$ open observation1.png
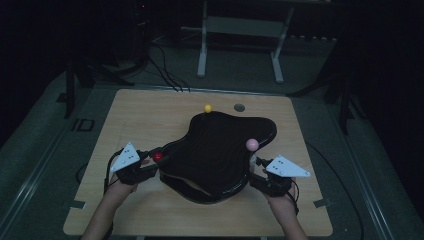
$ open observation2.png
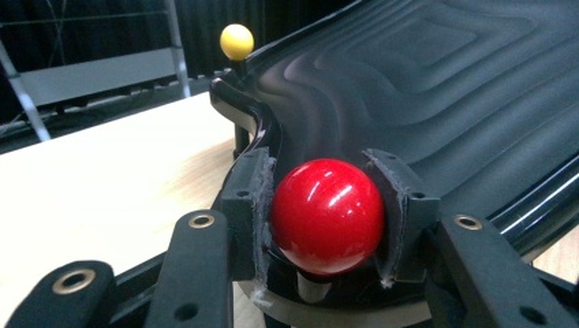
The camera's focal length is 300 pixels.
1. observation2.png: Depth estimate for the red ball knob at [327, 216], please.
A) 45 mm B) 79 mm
B
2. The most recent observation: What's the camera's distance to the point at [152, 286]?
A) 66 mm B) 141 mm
A
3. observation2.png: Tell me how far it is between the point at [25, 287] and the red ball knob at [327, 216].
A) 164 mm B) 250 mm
B
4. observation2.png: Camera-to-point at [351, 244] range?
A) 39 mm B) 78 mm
B
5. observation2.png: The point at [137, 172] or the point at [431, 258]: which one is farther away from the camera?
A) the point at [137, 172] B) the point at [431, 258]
A
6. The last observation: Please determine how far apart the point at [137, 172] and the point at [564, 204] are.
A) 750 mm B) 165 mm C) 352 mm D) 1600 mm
C
